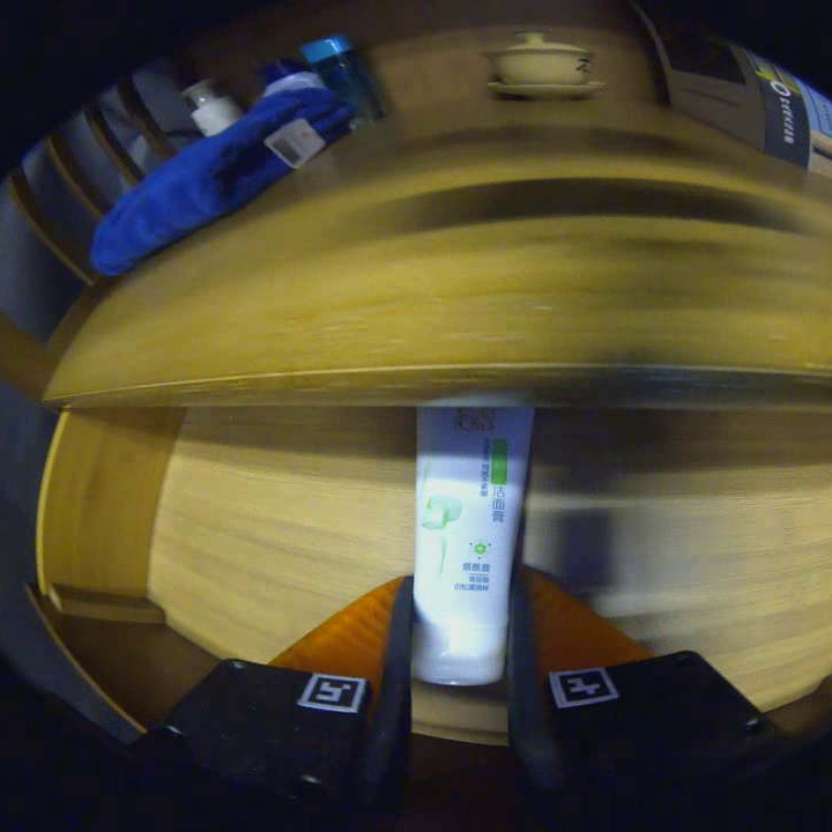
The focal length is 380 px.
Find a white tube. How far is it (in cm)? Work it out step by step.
Position in the image: (468, 543)
Edge pixels: (415, 543), (519, 546)
Apparent span = √((519 - 415)² + (546 - 543)²) = 104 px
Actual span ≈ 3.6 cm
Depth = focal length × actual span / apparent span = 380 × 3.6 / 104 = 13.2 cm
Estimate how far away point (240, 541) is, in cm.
19.8
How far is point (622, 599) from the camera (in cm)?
14.9
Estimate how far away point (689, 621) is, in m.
0.140
